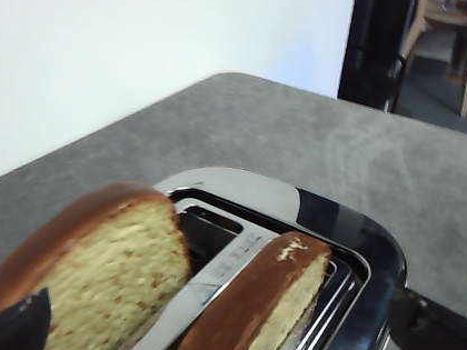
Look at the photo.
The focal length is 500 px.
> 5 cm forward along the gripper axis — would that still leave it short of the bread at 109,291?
Yes
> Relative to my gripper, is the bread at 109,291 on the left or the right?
Left
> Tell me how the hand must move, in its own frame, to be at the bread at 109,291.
Left 5.0 cm, down 4.3 cm and forward 8.0 cm
